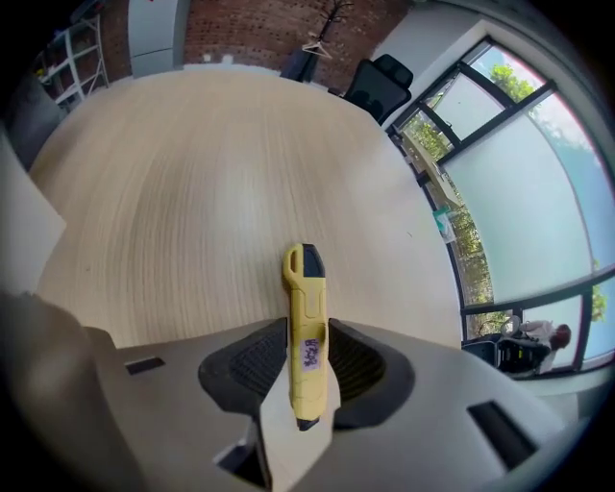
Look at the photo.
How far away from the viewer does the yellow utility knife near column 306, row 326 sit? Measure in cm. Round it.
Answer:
10 cm
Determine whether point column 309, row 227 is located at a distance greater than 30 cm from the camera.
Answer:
no
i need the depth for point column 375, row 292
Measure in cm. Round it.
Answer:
16 cm
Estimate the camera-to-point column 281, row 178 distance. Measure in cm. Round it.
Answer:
15 cm
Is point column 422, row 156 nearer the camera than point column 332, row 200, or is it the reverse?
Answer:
point column 332, row 200
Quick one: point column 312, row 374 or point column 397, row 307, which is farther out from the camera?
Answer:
point column 397, row 307
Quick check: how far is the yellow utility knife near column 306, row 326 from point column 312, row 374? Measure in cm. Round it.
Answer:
4 cm
